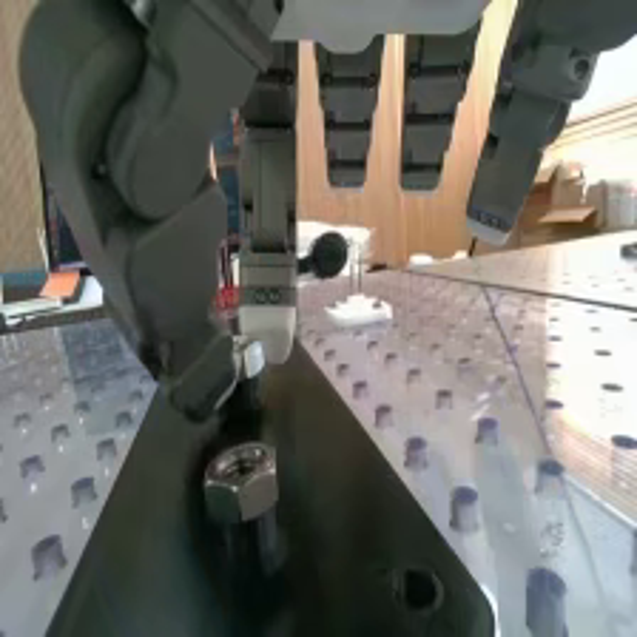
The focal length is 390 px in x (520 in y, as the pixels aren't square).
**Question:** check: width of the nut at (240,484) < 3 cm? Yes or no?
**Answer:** Yes.

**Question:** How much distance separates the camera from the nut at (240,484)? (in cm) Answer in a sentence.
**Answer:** I'd say 6.7 cm.

